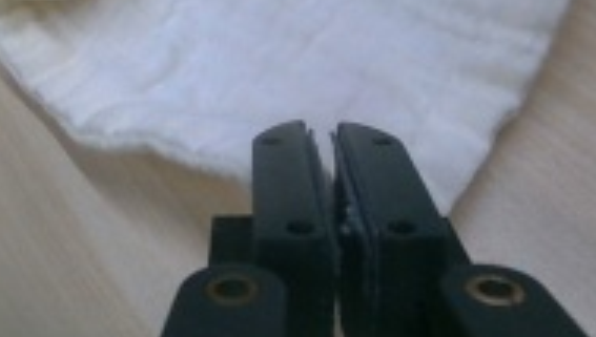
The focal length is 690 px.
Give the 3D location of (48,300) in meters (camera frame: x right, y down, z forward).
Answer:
(-0.049, 0.026, 0.134)

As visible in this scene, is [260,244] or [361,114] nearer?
[260,244]

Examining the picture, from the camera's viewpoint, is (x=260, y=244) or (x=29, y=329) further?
(x=29, y=329)

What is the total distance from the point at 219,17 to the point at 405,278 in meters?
0.102

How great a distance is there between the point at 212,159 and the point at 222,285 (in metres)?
0.055

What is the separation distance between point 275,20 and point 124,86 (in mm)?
38

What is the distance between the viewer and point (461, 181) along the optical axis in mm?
122

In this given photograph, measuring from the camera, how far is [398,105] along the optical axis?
0.421 ft

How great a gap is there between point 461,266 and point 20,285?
0.317 ft

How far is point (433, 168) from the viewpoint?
0.383 feet

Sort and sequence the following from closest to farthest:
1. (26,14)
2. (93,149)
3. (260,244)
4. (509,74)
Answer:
(260,244), (509,74), (93,149), (26,14)

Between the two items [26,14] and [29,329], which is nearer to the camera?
[29,329]

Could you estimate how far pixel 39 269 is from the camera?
0.137 m

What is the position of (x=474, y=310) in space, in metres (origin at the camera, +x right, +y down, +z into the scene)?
(0.017, 0.013, 0.067)

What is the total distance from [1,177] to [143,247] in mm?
40

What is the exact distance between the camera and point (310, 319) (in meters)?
0.077

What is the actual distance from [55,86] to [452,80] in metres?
0.089

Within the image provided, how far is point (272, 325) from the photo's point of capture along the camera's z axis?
0.064 m

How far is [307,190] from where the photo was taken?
3.38 inches

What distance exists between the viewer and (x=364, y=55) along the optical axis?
0.141 metres

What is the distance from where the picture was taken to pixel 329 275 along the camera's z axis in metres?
0.077

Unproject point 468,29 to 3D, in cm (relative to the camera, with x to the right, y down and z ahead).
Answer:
(3.3, -2.7, 13.5)

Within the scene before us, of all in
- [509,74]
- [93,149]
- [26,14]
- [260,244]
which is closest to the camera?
[260,244]
